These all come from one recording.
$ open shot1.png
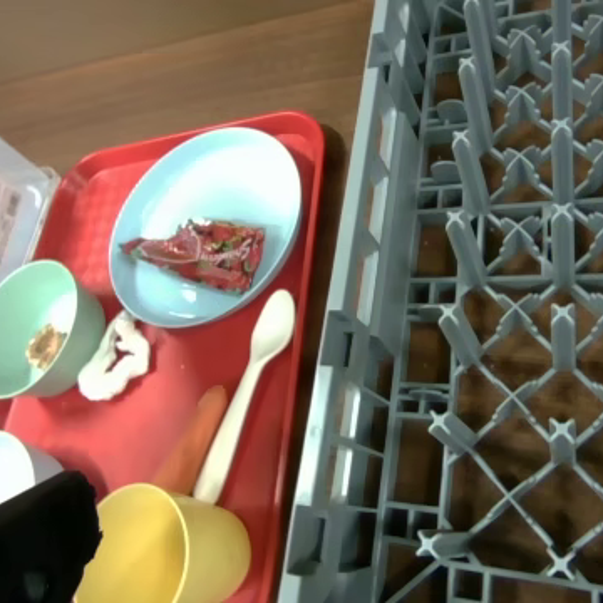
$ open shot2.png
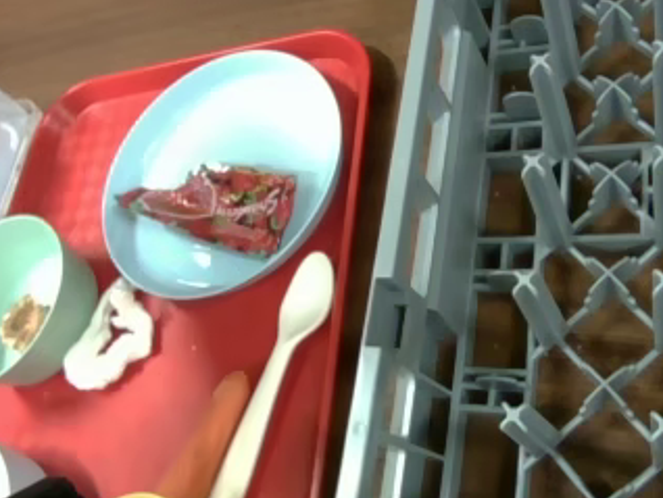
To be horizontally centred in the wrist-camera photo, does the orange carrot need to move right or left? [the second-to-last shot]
right
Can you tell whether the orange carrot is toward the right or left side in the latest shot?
left
